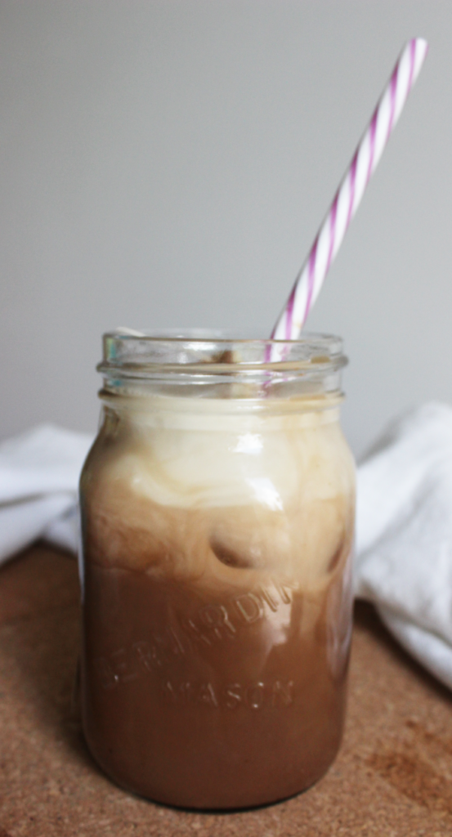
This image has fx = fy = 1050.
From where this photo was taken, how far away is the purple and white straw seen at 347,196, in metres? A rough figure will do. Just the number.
0.30

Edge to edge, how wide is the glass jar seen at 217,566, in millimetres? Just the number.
76

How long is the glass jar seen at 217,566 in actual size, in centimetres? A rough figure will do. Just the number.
14

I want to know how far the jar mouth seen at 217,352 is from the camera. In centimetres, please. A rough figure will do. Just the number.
30

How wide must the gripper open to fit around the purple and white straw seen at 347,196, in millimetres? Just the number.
7

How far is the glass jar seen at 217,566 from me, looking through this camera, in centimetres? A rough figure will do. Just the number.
30

